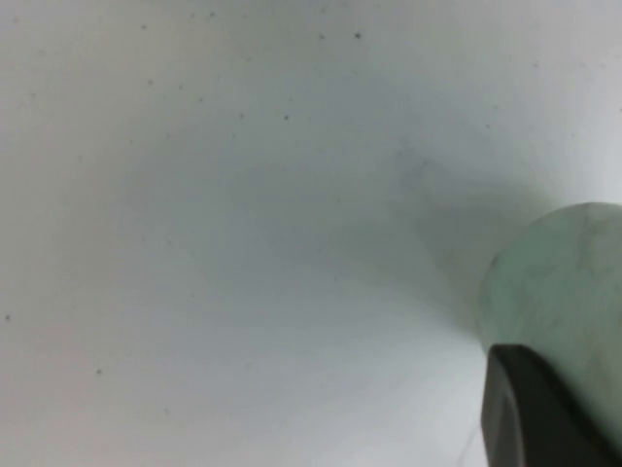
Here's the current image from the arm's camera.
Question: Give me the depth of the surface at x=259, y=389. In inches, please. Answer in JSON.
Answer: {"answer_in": 7.0}

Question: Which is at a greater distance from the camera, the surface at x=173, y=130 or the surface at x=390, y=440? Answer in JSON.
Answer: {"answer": "surface at x=390, y=440"}

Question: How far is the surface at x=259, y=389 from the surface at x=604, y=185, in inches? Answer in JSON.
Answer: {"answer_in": 4.8}

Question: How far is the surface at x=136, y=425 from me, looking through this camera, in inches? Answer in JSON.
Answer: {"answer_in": 6.9}

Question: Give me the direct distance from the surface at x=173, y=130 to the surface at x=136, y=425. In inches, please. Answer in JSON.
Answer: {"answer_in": 3.4}

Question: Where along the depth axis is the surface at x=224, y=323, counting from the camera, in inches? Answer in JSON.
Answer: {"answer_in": 6.8}

